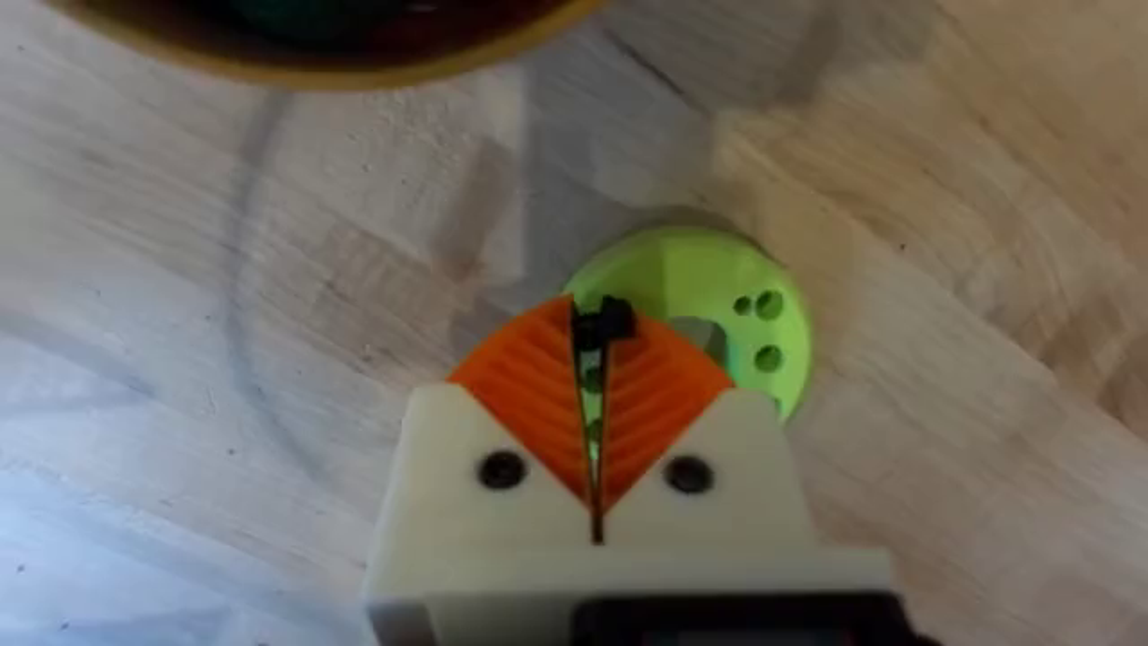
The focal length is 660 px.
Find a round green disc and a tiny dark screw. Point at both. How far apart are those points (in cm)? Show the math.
Round green disc: pixel (725, 314), depth ≈ 21.6 cm
Tiny dark screw: pixel (610, 323), depth ≈ 18.6 cm
Offset in the image plane ≈ 3.9 cm
Depth offset = 21.6 − 18.6 = 3.0 cm
Straight-line distance = √(offset in the image plane² + depth offset²) = √(3.9² + 3.0²) = 4.9 cm
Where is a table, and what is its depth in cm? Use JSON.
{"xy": [216, 359], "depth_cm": 21.9}
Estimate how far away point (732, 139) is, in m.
0.211
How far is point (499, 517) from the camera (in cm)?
12.7
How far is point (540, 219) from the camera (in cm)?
21.4
